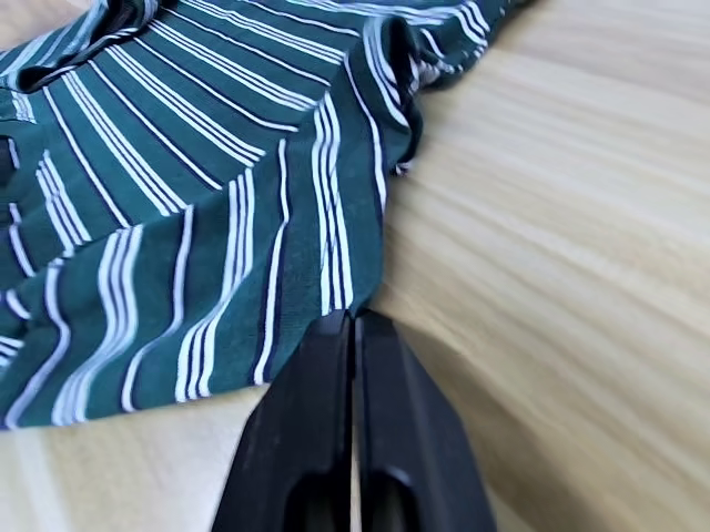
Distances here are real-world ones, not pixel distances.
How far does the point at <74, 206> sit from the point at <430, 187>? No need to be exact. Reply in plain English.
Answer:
Taking depth into account, the point at <430, 187> and the point at <74, 206> are 177mm apart.
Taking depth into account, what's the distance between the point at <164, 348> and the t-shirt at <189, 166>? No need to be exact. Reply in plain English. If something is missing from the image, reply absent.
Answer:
A straight line from the point at <164, 348> to the t-shirt at <189, 166> would be 98mm long.
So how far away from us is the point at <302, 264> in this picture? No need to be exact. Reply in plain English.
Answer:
In this image, the depth of the point at <302, 264> is roughly 117mm.
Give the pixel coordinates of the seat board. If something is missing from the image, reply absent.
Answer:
absent
